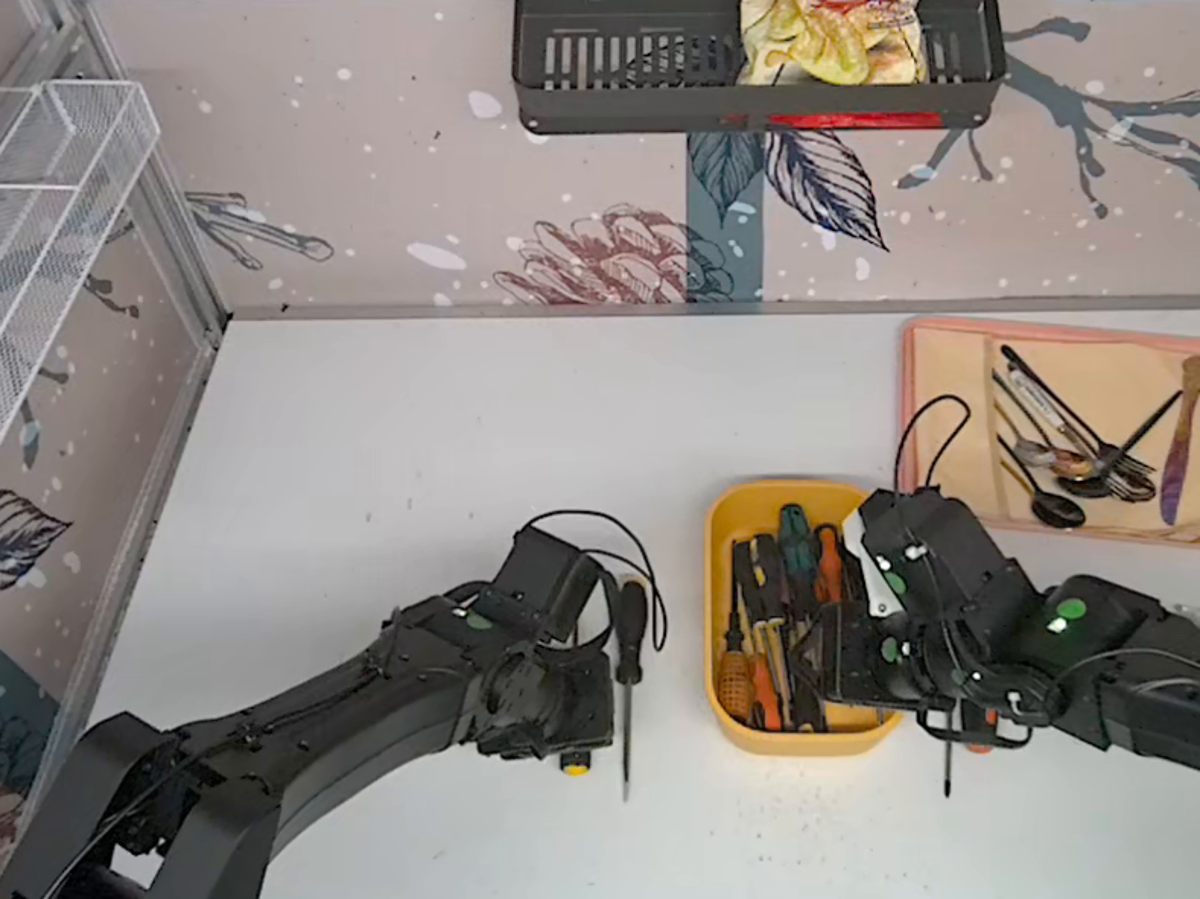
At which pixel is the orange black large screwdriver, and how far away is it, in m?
(987, 752), 0.893 m
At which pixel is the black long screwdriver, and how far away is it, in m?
(631, 628), 0.949 m
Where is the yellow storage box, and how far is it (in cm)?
(779, 552), 99.6 cm
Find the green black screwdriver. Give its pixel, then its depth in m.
(799, 577), 0.980 m
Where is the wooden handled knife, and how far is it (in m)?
(1196, 368), 1.165 m
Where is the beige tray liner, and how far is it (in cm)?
(1039, 431), 111.3 cm
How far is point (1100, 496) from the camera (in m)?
1.059
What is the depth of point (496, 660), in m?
0.640
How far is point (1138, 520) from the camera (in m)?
1.046
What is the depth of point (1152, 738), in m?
0.552
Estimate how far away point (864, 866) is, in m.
0.852
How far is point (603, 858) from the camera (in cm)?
85.6
